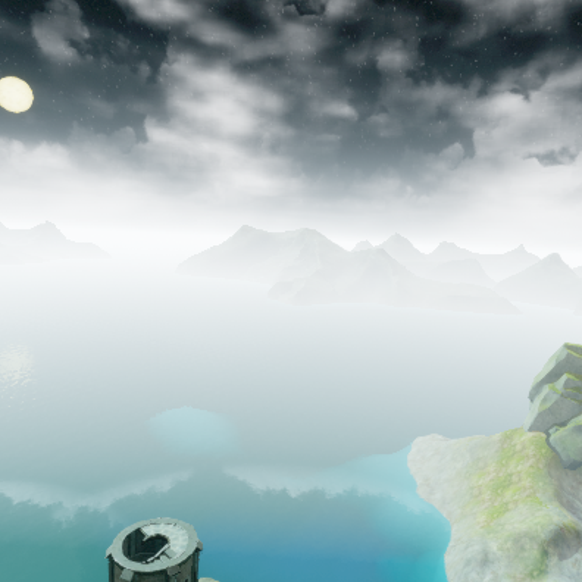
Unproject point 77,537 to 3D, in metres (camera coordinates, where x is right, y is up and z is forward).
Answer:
(-35.36, -41.16, 77.97)

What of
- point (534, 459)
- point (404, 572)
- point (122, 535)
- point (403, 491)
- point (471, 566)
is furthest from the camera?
point (403, 491)

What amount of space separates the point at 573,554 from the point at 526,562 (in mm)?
5283

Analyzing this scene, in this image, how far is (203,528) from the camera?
79910 mm

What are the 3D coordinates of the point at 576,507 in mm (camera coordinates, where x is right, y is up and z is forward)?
(38622, -29716, 64226)

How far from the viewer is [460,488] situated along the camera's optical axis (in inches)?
2946

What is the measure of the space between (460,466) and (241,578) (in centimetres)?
3885

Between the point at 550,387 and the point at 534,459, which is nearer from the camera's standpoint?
the point at 534,459

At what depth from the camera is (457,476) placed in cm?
7757

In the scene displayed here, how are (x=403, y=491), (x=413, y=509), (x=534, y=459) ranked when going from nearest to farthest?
(x=534, y=459) < (x=413, y=509) < (x=403, y=491)

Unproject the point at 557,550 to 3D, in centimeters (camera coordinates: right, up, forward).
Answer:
(3080, -3032, 5493)

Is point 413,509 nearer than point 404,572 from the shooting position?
No

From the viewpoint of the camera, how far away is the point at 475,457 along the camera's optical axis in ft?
256

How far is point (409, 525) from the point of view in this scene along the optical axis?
7314 cm

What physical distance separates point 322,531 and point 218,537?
56.3ft

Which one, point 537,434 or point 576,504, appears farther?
point 537,434

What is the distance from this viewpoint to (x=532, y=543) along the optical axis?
56447mm

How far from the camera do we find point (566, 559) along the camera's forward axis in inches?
2138

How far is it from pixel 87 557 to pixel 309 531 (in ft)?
116

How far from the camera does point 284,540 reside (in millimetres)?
76377

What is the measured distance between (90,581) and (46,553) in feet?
30.4

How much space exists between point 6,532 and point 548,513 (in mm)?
80008

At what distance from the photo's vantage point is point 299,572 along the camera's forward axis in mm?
69089
